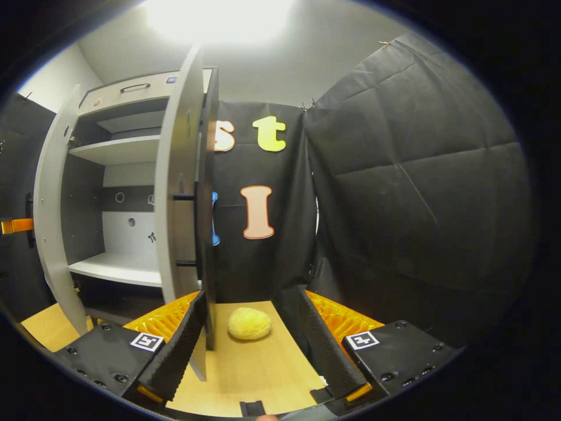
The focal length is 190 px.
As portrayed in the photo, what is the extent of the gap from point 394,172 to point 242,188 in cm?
79.0

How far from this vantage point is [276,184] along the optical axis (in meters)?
1.129

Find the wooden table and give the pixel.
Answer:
(250, 374)

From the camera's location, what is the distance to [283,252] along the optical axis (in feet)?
3.682

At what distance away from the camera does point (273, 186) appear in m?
1.123

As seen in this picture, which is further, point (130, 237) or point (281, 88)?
point (281, 88)

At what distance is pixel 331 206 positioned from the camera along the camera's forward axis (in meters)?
1.008

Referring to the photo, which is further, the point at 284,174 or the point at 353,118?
the point at 284,174

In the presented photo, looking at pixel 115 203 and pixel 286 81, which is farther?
pixel 286 81

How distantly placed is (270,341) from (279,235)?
0.694 m

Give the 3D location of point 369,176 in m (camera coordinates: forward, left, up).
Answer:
(0.712, -0.376, 0.157)

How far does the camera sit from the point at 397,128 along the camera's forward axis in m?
0.544

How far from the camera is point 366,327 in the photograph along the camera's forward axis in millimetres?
83

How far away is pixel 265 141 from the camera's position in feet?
3.705

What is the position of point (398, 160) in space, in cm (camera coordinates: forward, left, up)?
(57.2, -44.5, 20.7)

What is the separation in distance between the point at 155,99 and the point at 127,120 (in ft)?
0.766

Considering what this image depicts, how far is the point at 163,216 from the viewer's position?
0.601 ft

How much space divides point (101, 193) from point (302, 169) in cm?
115.1
